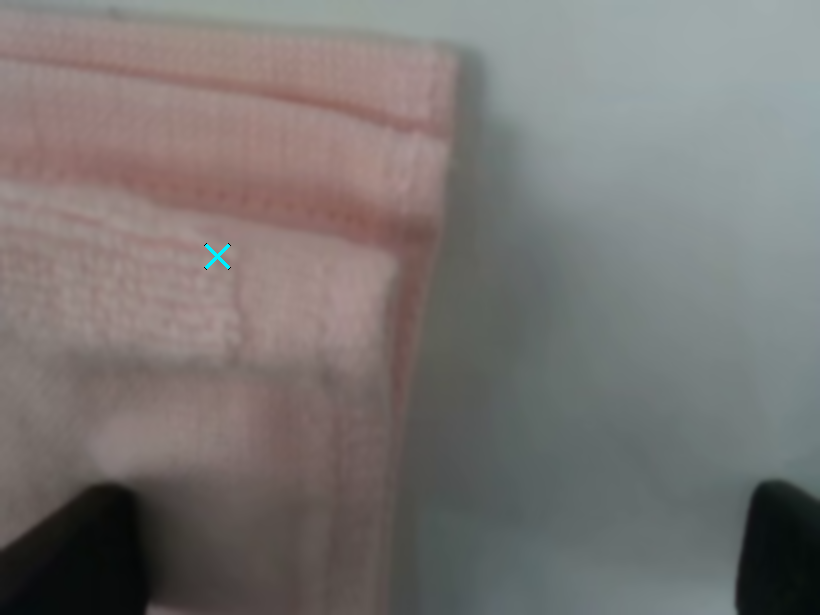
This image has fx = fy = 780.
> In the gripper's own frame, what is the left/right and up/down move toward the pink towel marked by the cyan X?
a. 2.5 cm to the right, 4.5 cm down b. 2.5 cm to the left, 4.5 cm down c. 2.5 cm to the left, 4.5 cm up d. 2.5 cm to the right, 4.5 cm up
c. 2.5 cm to the left, 4.5 cm up
